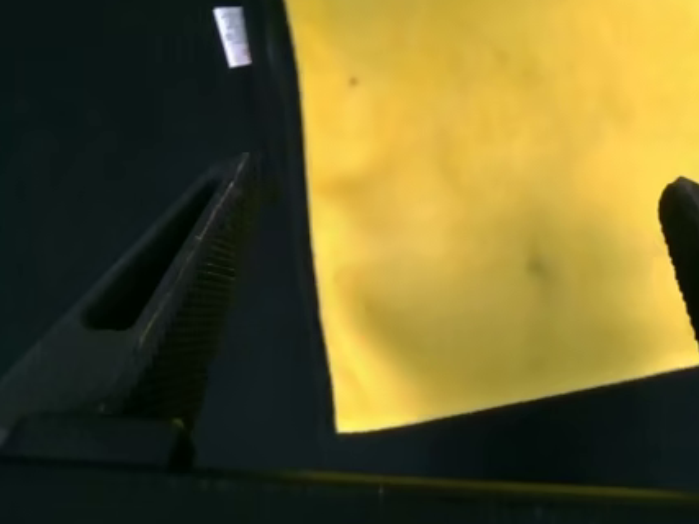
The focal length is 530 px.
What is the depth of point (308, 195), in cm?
23.5
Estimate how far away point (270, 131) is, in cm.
23.2
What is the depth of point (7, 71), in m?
0.219
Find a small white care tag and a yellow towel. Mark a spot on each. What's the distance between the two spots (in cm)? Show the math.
Small white care tag: pixel (226, 13), depth ≈ 22.8 cm
Yellow towel: pixel (539, 74), depth ≈ 24.2 cm
Difference in the image plane ≈ 14.0 cm
Depth difference = 24.2 - 22.8 = 1.4 cm
Distance = √(difference in the image plane² + depth difference²) = √(14.0² + 1.4²) = 14.1 cm
